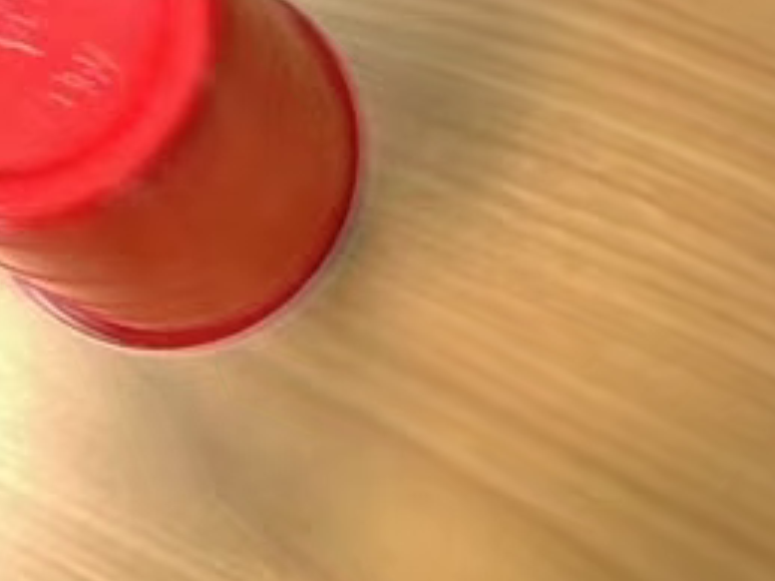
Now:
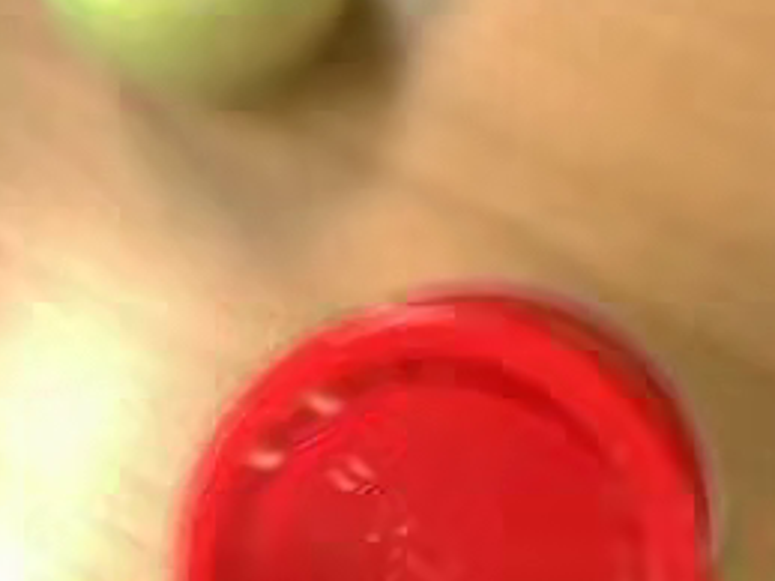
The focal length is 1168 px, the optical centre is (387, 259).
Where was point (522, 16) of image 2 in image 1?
[469, 265]
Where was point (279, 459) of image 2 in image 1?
moved
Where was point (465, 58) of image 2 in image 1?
[416, 303]
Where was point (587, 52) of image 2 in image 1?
[529, 301]
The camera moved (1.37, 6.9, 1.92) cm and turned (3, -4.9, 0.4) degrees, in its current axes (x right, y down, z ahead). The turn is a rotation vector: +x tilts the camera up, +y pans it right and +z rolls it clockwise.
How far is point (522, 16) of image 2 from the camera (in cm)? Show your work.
Same point in image 1: (469, 265)
Lens distortion: small
Corrected for the turn = (469, 265) rotated by (-3, 4.9, -0.4) degrees = (571, 326)
Parallax in y = 326 − 16 = 310 px
Pixels from centre = 326 − 259 = 67 px
Depth = (focal length × move down − pixels from centre × move ahead) ÷ parallax = (1168 × 6.9 − 67 × 1.92) ÷ 310 = (8059.2 − 128.64) ÷ 310 = 7930.56 ÷ 310 = 25.6 cm
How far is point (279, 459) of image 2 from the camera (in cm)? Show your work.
Same point in image 1: it moved, so can't triangulate
Estimated depth ≈ 13.4 cm
